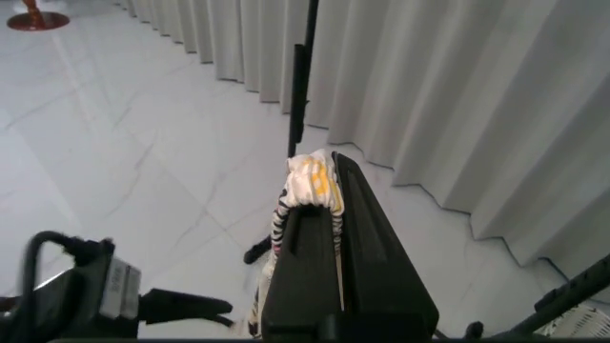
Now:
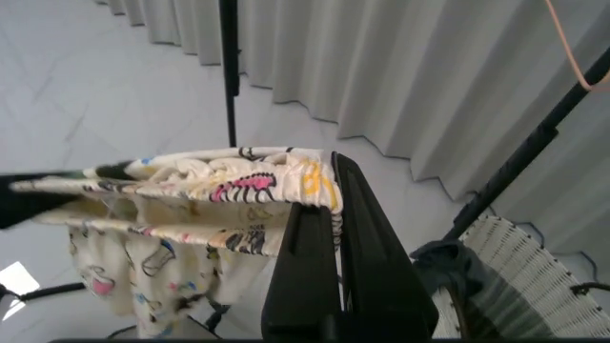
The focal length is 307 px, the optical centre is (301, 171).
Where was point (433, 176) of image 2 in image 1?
[496, 236]
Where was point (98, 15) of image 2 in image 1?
[172, 54]
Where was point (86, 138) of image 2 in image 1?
[152, 167]
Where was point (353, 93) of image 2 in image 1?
[413, 142]
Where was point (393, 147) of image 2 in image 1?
[452, 199]
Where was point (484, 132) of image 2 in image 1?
[563, 197]
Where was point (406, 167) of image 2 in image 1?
[466, 222]
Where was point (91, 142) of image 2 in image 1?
[156, 171]
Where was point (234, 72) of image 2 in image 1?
[300, 121]
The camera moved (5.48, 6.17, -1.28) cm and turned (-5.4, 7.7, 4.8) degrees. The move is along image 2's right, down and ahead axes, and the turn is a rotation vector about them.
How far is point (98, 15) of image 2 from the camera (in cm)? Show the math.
Same point in image 1: (172, 54)
Lens distortion: small
Corrected for the turn = (172, 54) rotated by (5.4, -7.7, -4.8) degrees = (101, 24)
Parallax in y = 24 - 15 = 9 px, too small to triangulate
Depth by eye ≈ 204.7 cm
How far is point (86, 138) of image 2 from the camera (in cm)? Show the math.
Same point in image 1: (152, 167)
Lens distortion: small
Corrected for the turn = (152, 167) rotated by (5.4, -7.7, -4.8) degrees = (95, 152)
Parallax in y = 152 - 138 = 14 px
Pixels from centre = 152 - 171 = -19 px
Depth = (focal length * move down - pixels from centre * move ahead) / parallax = (307 * 6.17 - (-19) * (-1.28)) / 14 = (1894.19 - 24.32) / 14 = 1869.87 / 14 = 133.6 cm
